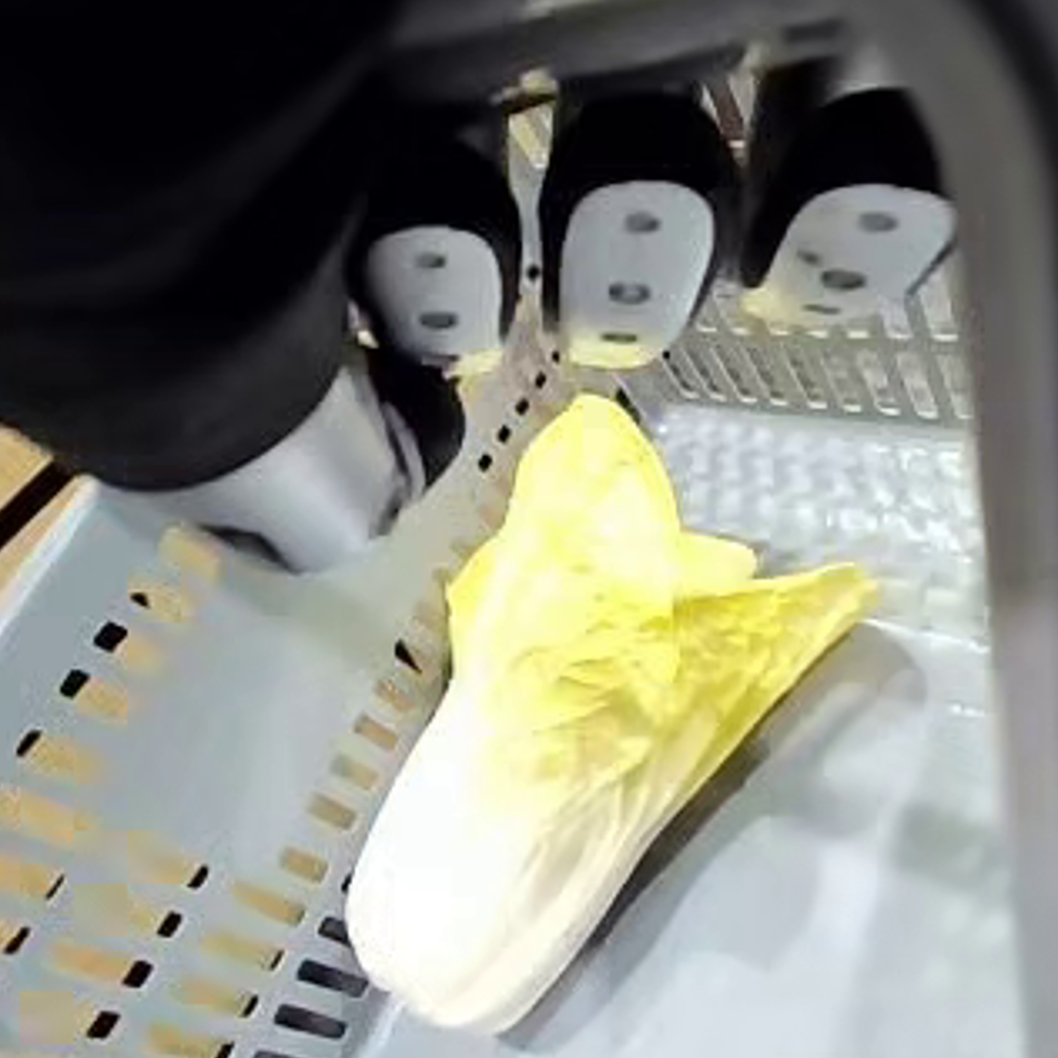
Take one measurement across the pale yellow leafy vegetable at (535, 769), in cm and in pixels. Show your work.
True span ≈ 14.4 cm
Opposite edges: (389, 988), (692, 538)
Span in the image = √((692 − 389)² + (988 − 538)²) = 543 px
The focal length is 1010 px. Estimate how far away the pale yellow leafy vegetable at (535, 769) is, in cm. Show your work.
Depth = focal length × true span ÷ span in the image = 1010 × 14.4 ÷ 543 = 26.8 cm
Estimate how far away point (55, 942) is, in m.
0.22
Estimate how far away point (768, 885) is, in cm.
26.8
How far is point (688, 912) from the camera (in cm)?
27.4
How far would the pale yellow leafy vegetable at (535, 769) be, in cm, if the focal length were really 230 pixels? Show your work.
Depth = focal length × true span ÷ span in the image = 230 × 14.4 ÷ 543 = 6.1 cm
